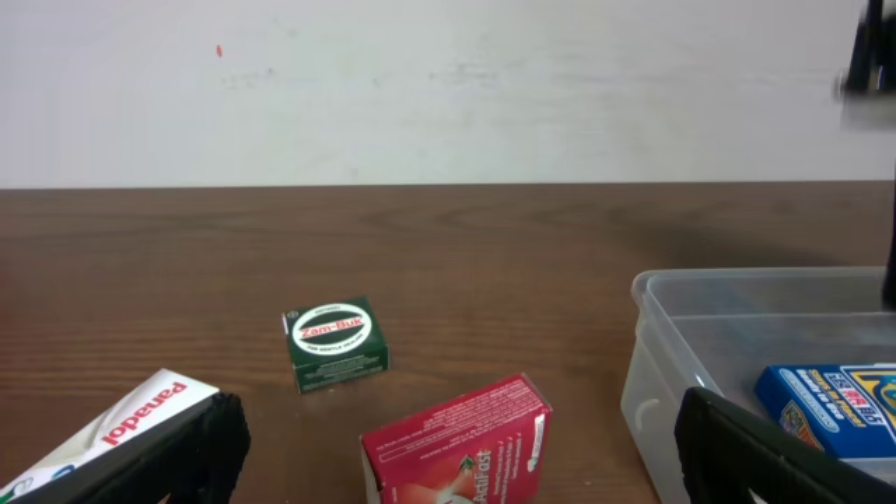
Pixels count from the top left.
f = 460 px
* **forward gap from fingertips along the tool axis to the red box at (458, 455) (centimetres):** 7
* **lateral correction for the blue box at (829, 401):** right
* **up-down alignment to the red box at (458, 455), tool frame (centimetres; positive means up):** -9
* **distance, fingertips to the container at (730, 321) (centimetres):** 27
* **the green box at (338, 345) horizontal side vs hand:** left
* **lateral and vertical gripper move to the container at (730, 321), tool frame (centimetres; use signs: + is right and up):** [18, -10]
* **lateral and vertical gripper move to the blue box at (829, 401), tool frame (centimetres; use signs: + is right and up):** [23, -13]
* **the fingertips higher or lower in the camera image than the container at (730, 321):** lower
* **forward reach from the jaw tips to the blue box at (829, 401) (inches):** 5
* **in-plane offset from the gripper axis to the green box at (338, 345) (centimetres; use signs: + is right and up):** [-8, -12]
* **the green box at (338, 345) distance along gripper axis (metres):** 0.18
